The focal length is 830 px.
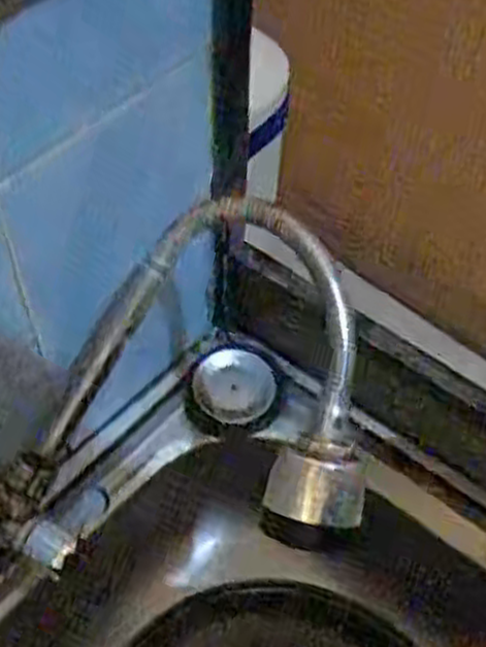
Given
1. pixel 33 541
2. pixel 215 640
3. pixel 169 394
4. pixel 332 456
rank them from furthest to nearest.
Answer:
pixel 169 394 → pixel 215 640 → pixel 33 541 → pixel 332 456

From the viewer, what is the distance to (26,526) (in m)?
0.499

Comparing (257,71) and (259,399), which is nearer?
(259,399)

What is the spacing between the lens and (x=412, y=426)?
1.934ft

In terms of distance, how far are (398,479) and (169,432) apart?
174 millimetres

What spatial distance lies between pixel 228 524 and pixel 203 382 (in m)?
0.130

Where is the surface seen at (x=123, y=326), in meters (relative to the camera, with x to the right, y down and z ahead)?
(-0.068, 0.002, 0.469)

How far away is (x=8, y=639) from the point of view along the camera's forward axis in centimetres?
62.3

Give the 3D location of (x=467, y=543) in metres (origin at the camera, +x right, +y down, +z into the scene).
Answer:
(0.157, 0.154, 0.572)

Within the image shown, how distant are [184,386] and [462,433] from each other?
8.17 inches

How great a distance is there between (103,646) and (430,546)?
27.5 centimetres

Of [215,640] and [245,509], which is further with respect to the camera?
[245,509]

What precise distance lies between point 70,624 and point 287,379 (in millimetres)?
261

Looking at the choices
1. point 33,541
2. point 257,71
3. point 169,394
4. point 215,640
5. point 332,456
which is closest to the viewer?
point 332,456

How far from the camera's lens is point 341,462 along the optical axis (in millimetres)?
405

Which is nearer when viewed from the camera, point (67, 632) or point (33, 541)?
point (33, 541)

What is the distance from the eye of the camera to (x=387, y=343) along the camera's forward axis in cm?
56.3

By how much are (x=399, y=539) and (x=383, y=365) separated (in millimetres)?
126

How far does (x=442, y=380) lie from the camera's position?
1.823 ft

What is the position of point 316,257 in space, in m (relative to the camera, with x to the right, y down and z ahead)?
(0.038, -0.034, 0.430)

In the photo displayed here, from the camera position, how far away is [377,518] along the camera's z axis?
23.17 inches

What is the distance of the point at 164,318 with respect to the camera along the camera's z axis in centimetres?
59.7

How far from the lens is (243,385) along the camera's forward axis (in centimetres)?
63.2
